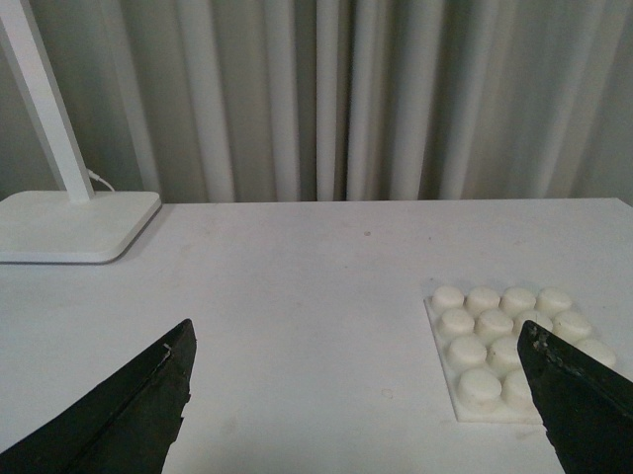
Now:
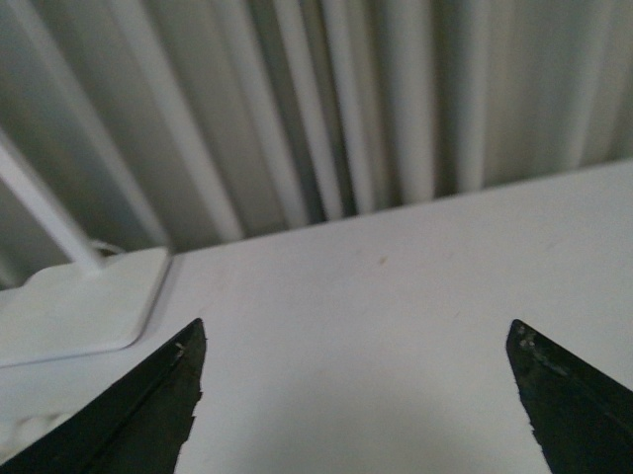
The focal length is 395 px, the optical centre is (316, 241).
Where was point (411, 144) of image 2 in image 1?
[407, 143]
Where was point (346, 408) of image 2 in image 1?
[321, 332]
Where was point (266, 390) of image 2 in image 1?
[244, 311]
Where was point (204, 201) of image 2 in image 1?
[205, 159]
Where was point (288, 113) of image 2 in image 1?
[304, 91]
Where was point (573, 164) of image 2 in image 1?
[540, 195]
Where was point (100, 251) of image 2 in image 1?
[92, 182]
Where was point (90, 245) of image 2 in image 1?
[85, 173]
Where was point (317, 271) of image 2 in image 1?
[305, 233]
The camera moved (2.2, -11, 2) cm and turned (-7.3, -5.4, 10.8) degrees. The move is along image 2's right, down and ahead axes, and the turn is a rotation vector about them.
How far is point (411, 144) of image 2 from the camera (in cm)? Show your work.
Same point in image 1: (407, 143)
Lens distortion: small
With the camera's turn undone = (407, 143) rotated by (7.3, 5.4, -10.8) degrees = (425, 64)
Disparity in y = 64 − 144 = -80 px
Pixels from centre = 64 − 241 = -177 px
Depth = (focal length × move down − pixels from centre × move ahead) / disparity = (395 × (-11) − (-177) × 2) / (-80) = (-4345 − (-354)) / (-80) = -3991 / (-80) = 49.9 cm
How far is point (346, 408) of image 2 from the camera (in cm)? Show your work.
Same point in image 1: (321, 332)
Lens distortion: small
With the camera's turn undone = (321, 332) rotated by (7.3, 5.4, -10.8) degrees = (370, 275)
Disparity in y = 275 − 408 = -133 px
Pixels from centre = 275 − 241 = 34 px
Depth = (focal length × move down − pixels from centre × move ahead) / disparity = (395 × (-11) − 34 × 2) / (-133) = (-4345 − 68) / (-133) = -4413 / (-133) = 33.2 cm
